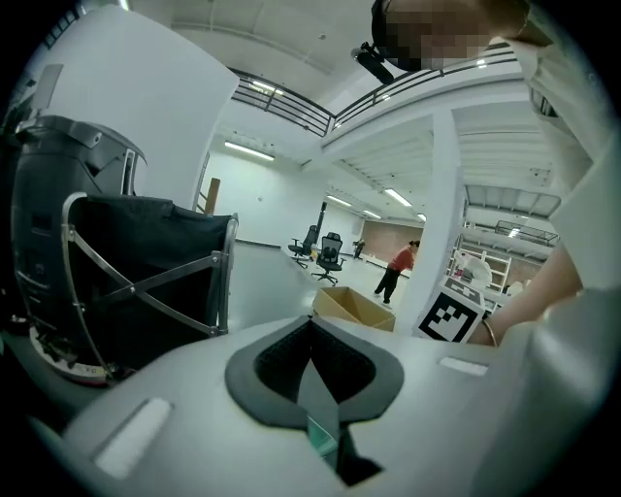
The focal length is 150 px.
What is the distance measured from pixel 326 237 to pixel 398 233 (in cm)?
318.0

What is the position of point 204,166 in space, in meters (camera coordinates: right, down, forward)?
(-0.914, -0.685, 1.012)

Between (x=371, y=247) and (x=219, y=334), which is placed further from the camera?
(x=371, y=247)

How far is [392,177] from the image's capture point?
319.3cm

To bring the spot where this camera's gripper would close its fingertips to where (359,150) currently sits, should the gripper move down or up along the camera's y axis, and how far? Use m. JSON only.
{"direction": "up", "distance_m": 1.721}

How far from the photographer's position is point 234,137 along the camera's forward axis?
9.120 ft

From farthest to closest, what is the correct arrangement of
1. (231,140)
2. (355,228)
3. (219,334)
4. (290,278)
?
(355,228) > (231,140) > (290,278) > (219,334)

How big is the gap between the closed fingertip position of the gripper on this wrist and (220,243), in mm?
317

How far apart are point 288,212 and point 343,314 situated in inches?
138.54

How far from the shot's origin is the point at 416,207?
4.481 metres

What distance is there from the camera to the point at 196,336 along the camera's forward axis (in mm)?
338

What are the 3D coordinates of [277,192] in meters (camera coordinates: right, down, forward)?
(-0.883, -1.457, 3.836)

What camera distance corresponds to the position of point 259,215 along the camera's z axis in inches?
147.68

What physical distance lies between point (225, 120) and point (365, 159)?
9.586ft

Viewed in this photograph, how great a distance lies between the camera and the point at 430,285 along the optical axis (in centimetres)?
96.5

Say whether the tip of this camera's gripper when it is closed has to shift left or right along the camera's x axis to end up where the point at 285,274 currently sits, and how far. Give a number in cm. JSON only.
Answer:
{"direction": "left", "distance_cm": 41.3}

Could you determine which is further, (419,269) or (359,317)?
(359,317)

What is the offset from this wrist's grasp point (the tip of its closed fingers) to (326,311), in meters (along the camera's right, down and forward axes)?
(0.132, 0.510, 1.085)

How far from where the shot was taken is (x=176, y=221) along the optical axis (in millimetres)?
786

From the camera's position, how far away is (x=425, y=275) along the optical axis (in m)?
1.016

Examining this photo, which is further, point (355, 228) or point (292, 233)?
point (355, 228)

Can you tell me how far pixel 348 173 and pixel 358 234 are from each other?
9.522 ft

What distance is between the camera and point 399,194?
10.530ft

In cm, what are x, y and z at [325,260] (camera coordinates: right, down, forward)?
(36.4, 35.4, 345.8)

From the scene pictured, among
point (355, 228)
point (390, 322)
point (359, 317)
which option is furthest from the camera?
point (355, 228)

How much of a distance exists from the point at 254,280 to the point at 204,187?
281.3 centimetres

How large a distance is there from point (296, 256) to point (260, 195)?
190.4 centimetres
